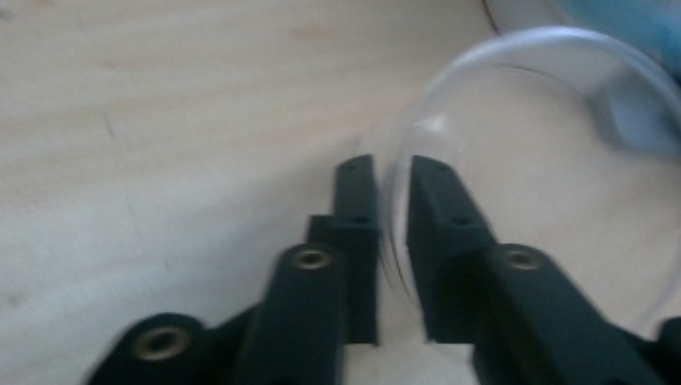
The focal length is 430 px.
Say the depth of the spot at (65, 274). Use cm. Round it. 15 cm
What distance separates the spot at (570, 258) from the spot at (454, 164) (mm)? 64 mm
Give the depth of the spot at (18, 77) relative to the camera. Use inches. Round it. 7 in
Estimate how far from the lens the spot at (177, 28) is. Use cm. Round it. 21 cm
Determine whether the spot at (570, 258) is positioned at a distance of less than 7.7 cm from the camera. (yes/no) no
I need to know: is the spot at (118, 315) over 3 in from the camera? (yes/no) yes
